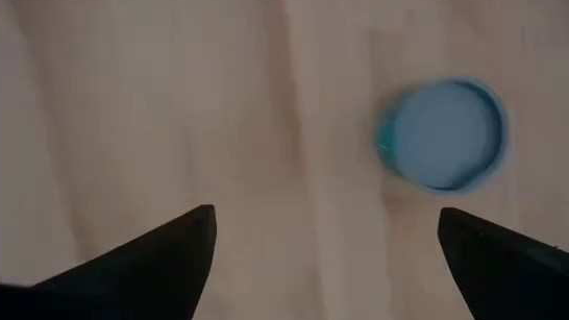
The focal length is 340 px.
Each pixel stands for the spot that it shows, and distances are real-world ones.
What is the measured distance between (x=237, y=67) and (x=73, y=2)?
9.2 centimetres

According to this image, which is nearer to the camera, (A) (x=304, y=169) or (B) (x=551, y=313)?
(B) (x=551, y=313)

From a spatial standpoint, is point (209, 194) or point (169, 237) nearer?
point (169, 237)

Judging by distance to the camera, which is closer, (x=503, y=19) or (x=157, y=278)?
(x=157, y=278)

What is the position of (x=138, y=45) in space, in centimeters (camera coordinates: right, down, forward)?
(-8.1, -6.4, 19.4)

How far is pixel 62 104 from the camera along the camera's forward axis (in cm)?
19.5

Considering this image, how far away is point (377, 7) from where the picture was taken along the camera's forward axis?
7.86 inches

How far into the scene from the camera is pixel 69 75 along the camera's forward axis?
19.3 centimetres

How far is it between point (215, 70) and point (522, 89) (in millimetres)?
197

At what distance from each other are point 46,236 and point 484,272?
0.742 ft

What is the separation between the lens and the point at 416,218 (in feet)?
0.72

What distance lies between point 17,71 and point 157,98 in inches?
2.91

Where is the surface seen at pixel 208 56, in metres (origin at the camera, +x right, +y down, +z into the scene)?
(-0.043, -0.059, 0.197)

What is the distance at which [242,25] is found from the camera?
0.20 m

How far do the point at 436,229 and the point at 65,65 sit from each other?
24.6 cm

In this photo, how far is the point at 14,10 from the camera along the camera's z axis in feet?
0.61

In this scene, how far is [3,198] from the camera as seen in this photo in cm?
19.9

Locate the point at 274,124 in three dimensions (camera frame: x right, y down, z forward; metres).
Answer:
(-0.006, -0.021, 0.205)

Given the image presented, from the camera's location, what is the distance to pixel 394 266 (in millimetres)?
223

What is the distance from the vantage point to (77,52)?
7.57 inches

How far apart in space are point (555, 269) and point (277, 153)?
6.21 inches
